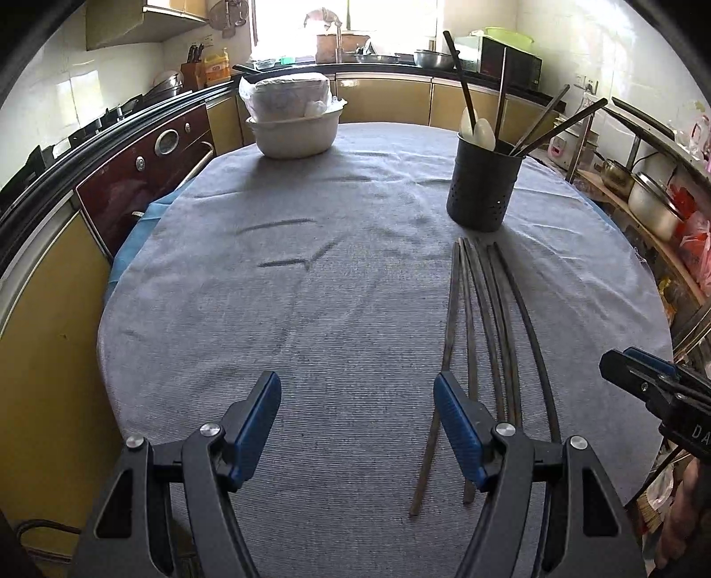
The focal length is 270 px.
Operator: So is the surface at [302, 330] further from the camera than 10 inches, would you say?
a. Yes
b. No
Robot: b. No
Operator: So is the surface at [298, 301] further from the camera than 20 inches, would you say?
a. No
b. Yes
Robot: a. No
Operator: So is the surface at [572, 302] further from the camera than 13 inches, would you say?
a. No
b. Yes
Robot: a. No
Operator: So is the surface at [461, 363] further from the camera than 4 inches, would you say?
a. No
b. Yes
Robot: b. Yes
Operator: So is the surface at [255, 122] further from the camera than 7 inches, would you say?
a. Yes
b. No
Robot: a. Yes
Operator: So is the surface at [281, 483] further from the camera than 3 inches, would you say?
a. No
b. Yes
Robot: b. Yes
